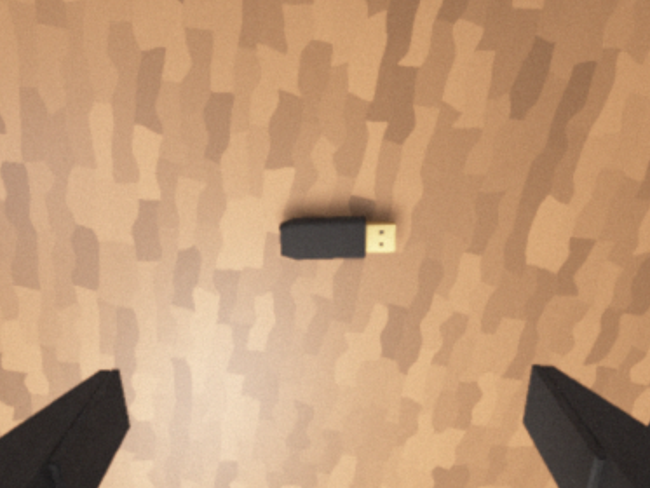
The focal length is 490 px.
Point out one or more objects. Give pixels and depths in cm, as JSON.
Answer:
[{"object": "plug", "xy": [335, 237], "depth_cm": 19.9}]

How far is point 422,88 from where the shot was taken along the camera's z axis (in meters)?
0.185

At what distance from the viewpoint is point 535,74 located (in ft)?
0.601

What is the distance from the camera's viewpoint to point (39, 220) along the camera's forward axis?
8.04 inches

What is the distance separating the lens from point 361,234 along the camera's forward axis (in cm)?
19.8

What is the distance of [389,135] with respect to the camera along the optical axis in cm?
19.1

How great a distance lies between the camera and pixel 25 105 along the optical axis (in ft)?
0.613

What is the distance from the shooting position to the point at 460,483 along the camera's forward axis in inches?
10.27

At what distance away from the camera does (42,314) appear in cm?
22.1
